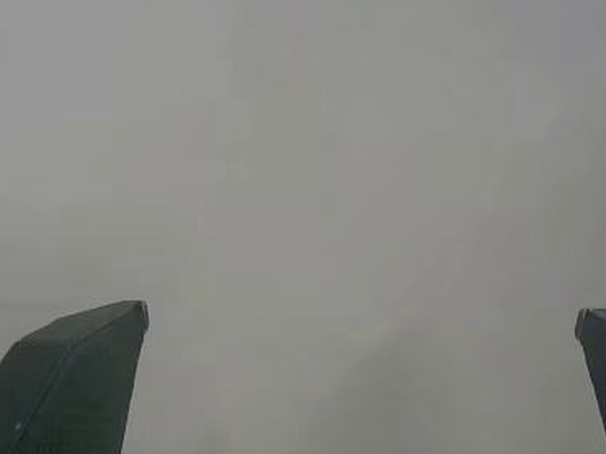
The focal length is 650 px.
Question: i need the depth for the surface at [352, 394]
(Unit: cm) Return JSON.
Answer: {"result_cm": 13.6}

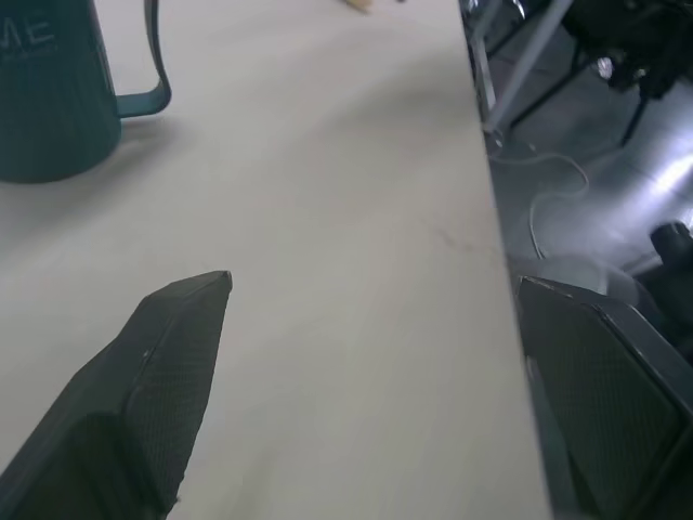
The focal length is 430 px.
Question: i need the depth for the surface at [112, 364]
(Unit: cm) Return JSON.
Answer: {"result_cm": 6.2}

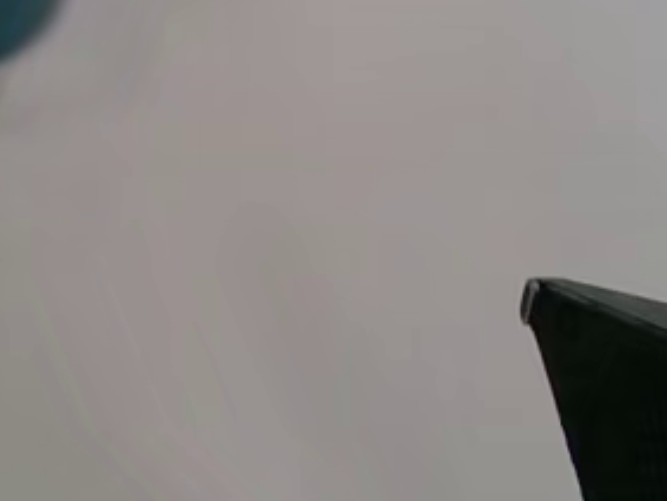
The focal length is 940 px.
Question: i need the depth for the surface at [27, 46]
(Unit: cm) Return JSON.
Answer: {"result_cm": 25.0}

